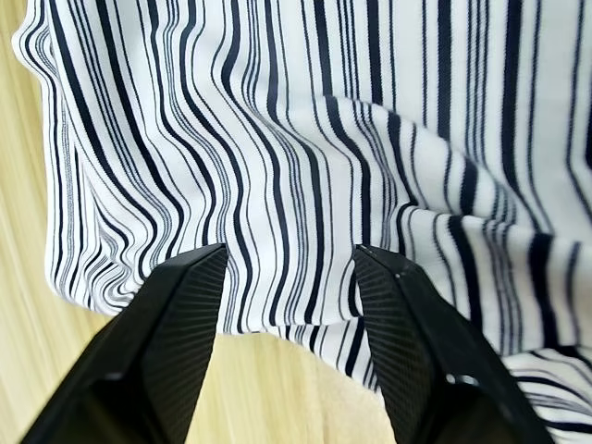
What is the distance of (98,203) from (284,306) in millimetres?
126

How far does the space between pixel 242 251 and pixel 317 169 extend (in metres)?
0.052

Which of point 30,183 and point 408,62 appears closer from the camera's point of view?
point 408,62

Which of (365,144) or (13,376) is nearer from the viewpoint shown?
(365,144)

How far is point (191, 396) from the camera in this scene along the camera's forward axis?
7.1 centimetres

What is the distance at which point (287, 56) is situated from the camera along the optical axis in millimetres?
114

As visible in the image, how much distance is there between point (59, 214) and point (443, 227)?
0.723ft

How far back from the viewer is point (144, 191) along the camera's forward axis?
15.0 centimetres

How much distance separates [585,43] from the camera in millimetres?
79

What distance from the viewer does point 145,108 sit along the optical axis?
0.138 meters

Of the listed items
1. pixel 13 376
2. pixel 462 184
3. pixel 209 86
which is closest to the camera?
pixel 462 184

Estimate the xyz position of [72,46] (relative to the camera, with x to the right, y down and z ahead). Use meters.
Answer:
(-0.114, -0.096, 0.139)

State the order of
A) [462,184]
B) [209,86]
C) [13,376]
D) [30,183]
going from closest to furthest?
[462,184], [209,86], [30,183], [13,376]

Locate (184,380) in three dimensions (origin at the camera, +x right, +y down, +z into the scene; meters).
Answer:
(-0.027, 0.034, 0.067)

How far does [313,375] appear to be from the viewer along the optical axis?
125mm

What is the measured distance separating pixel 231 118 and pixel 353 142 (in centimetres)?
5.7

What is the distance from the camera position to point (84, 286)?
186 mm

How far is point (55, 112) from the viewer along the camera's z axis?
0.159 m

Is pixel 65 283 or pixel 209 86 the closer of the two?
pixel 209 86

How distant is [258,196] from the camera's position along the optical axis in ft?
0.417

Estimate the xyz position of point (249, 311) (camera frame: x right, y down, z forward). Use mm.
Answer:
(-24, 36, 135)

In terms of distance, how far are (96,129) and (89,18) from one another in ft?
0.169

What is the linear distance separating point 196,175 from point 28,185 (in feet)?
0.458
